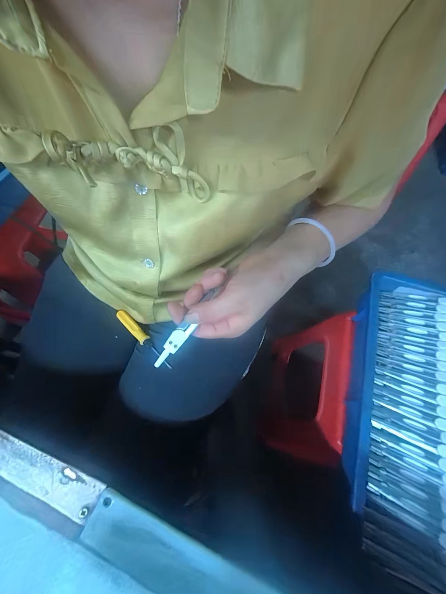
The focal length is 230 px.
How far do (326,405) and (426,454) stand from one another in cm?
14.3

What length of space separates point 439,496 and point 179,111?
48.2 centimetres

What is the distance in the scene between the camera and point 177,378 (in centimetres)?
32.0

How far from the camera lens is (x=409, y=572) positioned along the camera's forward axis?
25.6cm

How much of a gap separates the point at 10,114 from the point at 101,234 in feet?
0.337

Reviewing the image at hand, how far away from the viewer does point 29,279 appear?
594 millimetres

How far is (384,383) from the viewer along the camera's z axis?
0.355 m

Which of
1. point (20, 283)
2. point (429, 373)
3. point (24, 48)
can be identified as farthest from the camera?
point (20, 283)

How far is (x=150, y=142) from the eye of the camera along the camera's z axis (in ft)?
0.630

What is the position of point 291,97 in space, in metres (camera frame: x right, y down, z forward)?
(0.046, -0.136, 0.167)

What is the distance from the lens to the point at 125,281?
290 mm

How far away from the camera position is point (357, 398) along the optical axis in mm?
340

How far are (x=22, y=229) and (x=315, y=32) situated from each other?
2.200ft

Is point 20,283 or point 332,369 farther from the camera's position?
point 20,283

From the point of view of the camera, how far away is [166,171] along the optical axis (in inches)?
7.88

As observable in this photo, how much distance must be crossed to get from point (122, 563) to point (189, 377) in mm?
185

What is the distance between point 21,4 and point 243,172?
0.494 ft

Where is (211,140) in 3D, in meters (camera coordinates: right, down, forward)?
(-0.010, -0.124, 0.191)

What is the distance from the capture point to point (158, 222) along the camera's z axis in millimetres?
250

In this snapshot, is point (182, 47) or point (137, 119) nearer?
point (182, 47)

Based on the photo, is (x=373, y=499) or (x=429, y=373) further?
(x=429, y=373)

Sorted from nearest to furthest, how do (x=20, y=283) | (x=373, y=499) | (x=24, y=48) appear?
(x=24, y=48)
(x=373, y=499)
(x=20, y=283)

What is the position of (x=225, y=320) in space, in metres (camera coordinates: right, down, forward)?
(0.002, 0.024, 0.233)
